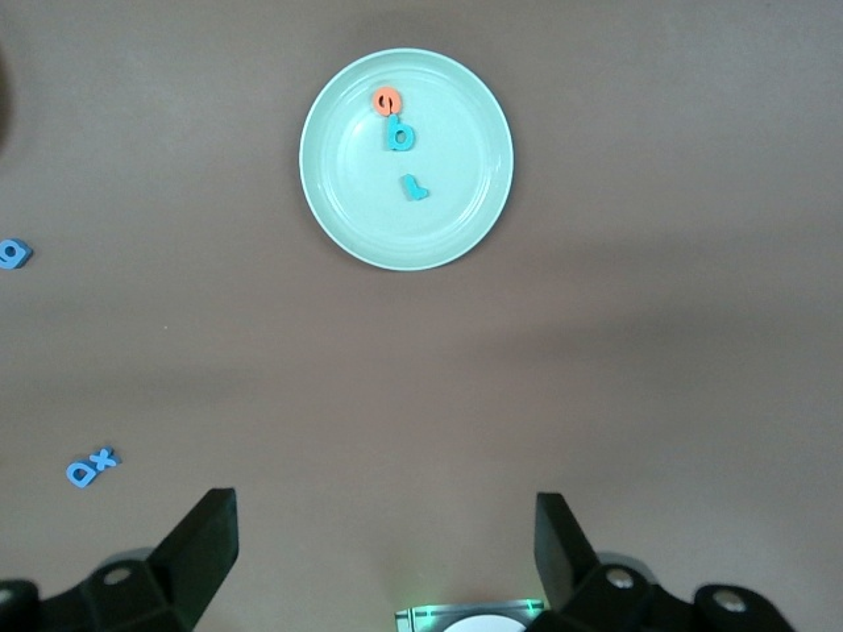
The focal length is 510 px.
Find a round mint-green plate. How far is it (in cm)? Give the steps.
Pixel: (358, 196)
Edge pixels: (329, 82), (482, 236)
Apparent size = sqrt((482 - 329)^2 + (236 - 82)^2) = 217 px
True size: about 19.8 cm
Distance from the camera = focal length * true size / apparent size = 510 * 19.8 / 217 = 46.5 cm
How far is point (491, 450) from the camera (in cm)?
59.8
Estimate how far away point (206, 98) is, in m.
0.476
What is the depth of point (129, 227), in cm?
51.1
